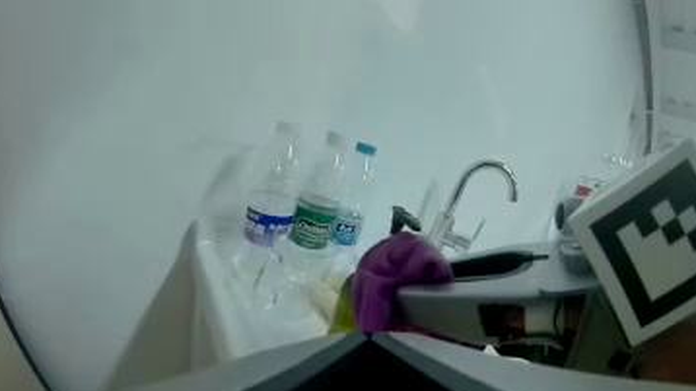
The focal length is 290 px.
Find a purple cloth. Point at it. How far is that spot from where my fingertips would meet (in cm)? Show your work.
Where the fingertips would meet: at (384, 319), depth ≈ 11.0 cm
Purple cloth: at (397, 263), depth ≈ 19.8 cm
Ahead = object depth - fingertip depth = 19.8 - 11.0 = 8.8 cm
Right of the fingertips ≈ 1.5 cm
Down from the fingertips ≈ 0.2 cm
Total distance = sqrt(ahead^2 + right^2 + down^2) = sqrt(8.8^2 + 1.5^2 + 0.2^2) = 8.9 cm
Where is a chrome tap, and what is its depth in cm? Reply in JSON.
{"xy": [442, 234], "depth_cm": 65.4}
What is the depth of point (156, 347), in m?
0.401
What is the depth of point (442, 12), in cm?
54.9
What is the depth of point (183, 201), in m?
0.379
